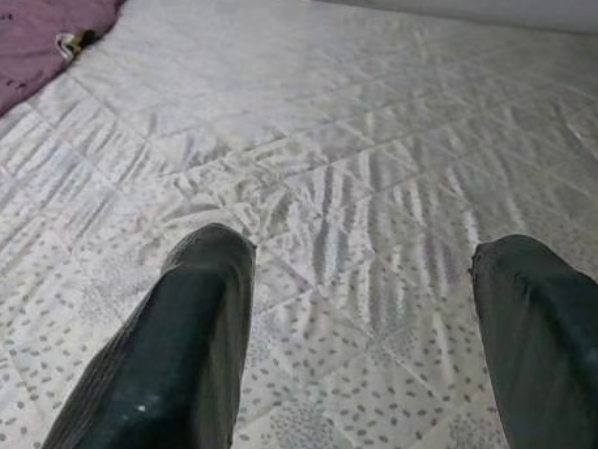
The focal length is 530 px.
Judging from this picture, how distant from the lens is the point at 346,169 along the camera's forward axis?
2.566ft

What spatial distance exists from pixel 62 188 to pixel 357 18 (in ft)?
2.909

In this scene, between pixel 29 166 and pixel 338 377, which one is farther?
pixel 29 166

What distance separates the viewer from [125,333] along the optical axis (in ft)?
0.221

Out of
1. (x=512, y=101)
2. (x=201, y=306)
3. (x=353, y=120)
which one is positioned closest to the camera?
(x=201, y=306)

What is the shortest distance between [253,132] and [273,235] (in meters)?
0.248

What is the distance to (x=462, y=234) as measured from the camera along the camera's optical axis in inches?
27.03

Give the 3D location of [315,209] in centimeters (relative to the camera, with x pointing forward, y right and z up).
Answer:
(70.1, 2.2, 2.0)

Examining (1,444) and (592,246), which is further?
(592,246)

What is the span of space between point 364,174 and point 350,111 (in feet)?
0.625

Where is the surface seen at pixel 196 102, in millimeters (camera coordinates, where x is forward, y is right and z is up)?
(904, -172, 206)

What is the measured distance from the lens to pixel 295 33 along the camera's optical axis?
1.201m

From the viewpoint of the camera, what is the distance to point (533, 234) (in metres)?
0.701

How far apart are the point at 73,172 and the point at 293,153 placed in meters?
0.306

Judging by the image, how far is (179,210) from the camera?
0.679 metres

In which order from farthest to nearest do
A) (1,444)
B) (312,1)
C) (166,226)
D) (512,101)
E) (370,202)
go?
(312,1)
(512,101)
(370,202)
(166,226)
(1,444)

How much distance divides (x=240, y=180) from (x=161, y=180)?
0.106 meters

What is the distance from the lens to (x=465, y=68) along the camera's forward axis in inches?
44.20

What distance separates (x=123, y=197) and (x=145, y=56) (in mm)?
451

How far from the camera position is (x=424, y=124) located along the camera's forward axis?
91.1 cm

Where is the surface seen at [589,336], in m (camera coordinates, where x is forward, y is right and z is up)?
(0.064, 0.036, -0.014)

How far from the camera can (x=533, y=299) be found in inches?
2.90
